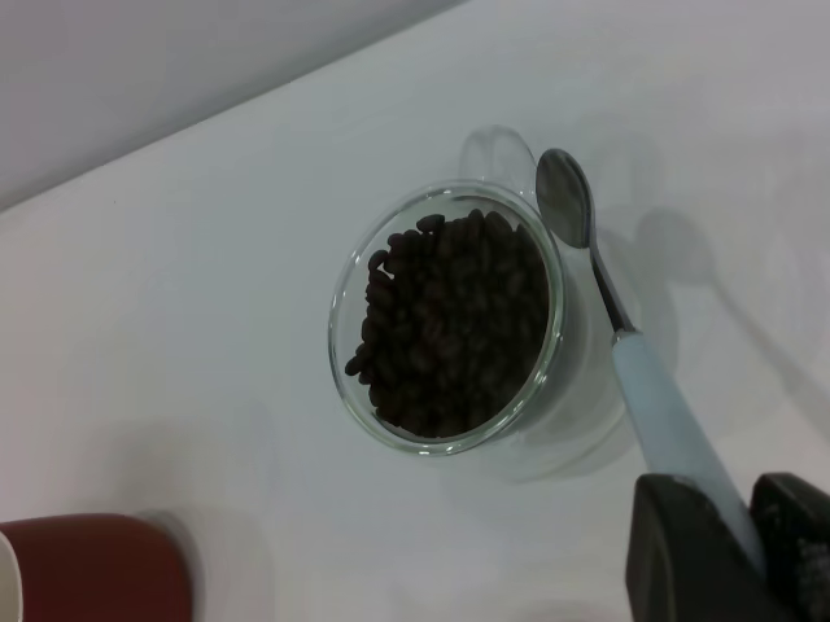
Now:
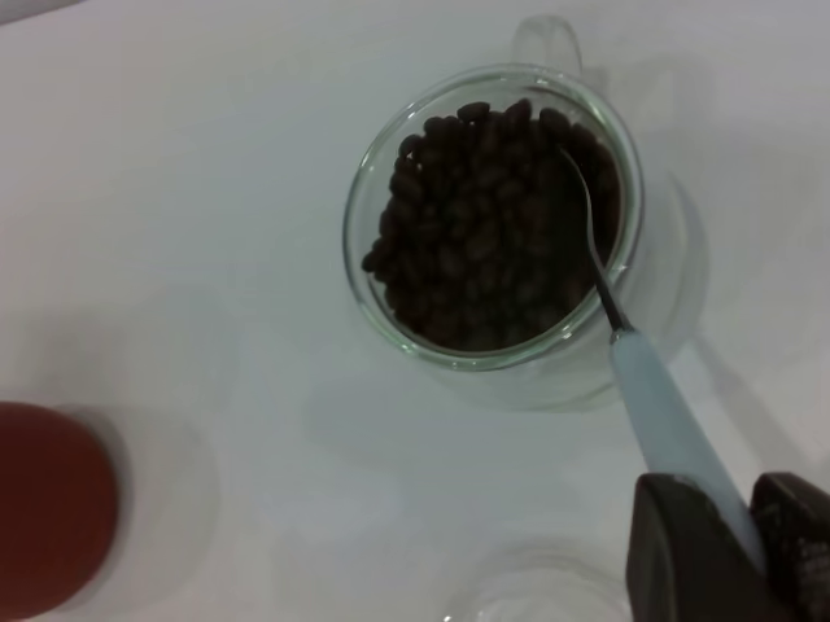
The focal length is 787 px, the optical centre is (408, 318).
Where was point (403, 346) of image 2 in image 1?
[385, 440]
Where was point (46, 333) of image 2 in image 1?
[123, 445]
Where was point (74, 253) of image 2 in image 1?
[142, 370]
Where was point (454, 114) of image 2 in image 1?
[414, 227]
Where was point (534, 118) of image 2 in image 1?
[483, 222]
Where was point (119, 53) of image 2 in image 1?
[167, 190]
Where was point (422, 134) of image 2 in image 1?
[387, 248]
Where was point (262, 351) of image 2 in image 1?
[301, 444]
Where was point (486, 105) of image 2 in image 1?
[441, 216]
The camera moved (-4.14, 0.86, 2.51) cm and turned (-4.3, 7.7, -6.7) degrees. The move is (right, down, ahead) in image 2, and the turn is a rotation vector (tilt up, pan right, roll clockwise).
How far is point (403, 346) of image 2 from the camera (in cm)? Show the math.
Match in image 1: (385, 440)
Lens distortion: small
With the camera's turn undone = (385, 440) rotated by (4.3, -7.7, 6.7) degrees = (268, 372)
Parallax in x = 268 - 403 = -135 px
Pixels from centre = 268 - 408 = -140 px
Depth = (focal length * move right - pixels from centre * move ahead) / parallax = (787 * (-4.14) - (-140) * 2.51) / (-135) = (-3258.18 - (-351.4)) / (-135) = -2906.78 / (-135) = 21.5 cm
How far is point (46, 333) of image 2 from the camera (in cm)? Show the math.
Match in image 1: (123, 445)
Lens distortion: small
With the camera's turn undone = (123, 445) rotated by (4.3, -7.7, 6.7) degrees = (-11, 349)
Parallax in x = -11 - 46 = -57 px
Pixels from centre = -11 - 408 = -419 px
Depth = (focal length * move right - pixels from centre * move ahead) / parallax = (787 * (-4.14) - (-419) * 2.51) / (-57) = (-3258.18 - (-1051.69)) / (-57) = -2206.49 / (-57) = 38.7 cm
